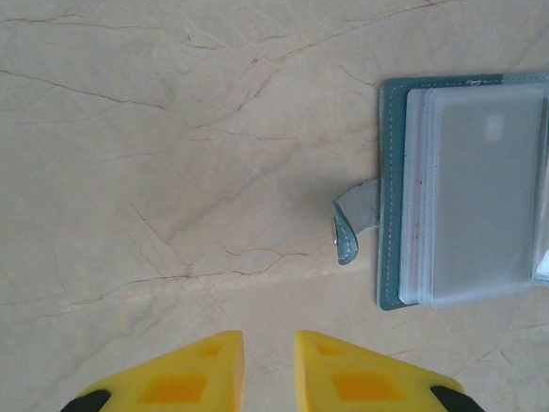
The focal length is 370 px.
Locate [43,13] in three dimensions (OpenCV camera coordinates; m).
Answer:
(-0.076, -0.063, 0.120)

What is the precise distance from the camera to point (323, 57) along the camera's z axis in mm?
145

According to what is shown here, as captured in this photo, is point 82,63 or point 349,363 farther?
point 82,63

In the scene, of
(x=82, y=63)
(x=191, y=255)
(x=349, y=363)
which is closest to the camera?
(x=349, y=363)

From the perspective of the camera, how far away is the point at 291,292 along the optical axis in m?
0.165

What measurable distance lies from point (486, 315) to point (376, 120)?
0.405ft

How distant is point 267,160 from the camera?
149 millimetres

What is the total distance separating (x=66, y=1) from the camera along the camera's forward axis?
12.0cm

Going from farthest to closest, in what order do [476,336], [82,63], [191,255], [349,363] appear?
[476,336]
[191,255]
[82,63]
[349,363]

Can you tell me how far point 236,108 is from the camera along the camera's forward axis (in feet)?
0.464

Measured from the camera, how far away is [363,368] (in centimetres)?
7.1

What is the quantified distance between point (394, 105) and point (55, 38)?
127 millimetres

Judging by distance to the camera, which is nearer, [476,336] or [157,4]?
[157,4]

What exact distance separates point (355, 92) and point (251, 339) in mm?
115

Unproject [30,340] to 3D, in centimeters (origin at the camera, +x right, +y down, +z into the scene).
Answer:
(-9.6, 5.3, 14.2)

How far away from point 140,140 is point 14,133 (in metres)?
0.042

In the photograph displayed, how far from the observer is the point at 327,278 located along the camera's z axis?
168 mm

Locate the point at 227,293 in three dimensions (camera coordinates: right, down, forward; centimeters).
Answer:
(-2.0, 3.7, 15.8)

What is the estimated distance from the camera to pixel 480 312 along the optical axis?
0.638 feet

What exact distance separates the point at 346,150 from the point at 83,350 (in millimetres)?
136

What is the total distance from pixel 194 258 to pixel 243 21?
9.3cm

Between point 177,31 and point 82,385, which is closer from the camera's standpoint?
point 177,31

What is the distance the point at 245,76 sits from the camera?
140 millimetres
